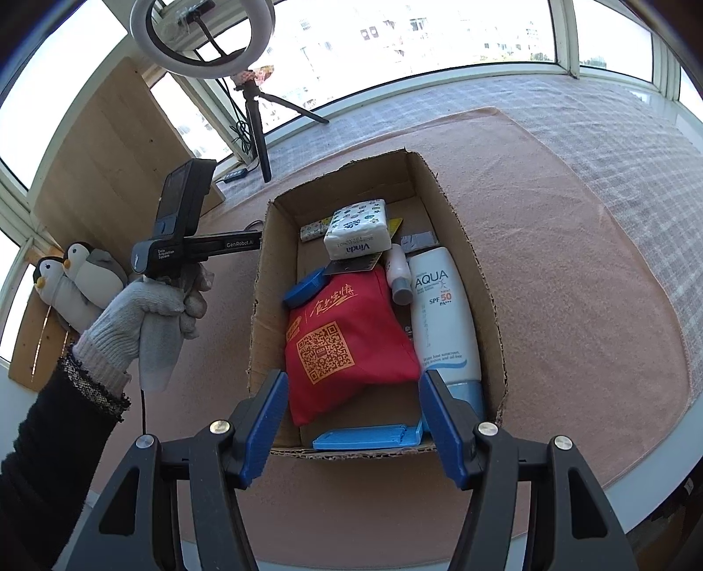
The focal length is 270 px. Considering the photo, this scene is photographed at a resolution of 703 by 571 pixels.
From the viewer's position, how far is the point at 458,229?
184 millimetres

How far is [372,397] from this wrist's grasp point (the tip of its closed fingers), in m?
0.085

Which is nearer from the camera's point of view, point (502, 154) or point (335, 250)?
point (335, 250)

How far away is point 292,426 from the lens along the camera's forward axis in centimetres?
20.6

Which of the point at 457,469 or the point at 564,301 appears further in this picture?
the point at 564,301

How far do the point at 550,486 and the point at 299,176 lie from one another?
0.457 meters

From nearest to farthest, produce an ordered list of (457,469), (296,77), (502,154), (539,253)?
(457,469)
(539,253)
(502,154)
(296,77)

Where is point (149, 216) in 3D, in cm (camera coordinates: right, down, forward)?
(-45.0, -19.4, 45.3)

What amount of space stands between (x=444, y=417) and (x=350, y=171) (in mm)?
254

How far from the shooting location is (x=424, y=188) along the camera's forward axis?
250 millimetres

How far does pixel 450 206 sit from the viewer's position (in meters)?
0.188

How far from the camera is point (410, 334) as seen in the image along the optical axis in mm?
207

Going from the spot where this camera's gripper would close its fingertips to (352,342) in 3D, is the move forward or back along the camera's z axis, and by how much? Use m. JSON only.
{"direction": "forward", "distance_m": 0.053}

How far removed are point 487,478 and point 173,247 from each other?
0.251m

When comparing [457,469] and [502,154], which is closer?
[457,469]

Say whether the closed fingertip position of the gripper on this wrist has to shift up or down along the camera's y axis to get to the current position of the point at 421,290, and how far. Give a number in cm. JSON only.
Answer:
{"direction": "up", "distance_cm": 4.7}

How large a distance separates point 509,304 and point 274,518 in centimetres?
28.5

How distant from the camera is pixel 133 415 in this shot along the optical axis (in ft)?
1.023

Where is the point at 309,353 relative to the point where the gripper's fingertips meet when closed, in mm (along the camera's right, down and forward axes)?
(-32, -2, 57)

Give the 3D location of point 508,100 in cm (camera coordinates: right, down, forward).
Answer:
(29.3, -38.5, 33.9)

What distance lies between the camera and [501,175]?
10.41 inches

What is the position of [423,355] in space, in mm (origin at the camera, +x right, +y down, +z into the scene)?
(48, 35, 180)

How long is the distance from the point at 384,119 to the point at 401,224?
11.64 inches

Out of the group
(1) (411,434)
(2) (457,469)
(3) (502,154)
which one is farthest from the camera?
(3) (502,154)

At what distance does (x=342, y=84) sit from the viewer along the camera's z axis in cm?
45.4

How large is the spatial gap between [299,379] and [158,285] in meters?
0.158

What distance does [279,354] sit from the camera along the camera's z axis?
0.730 ft
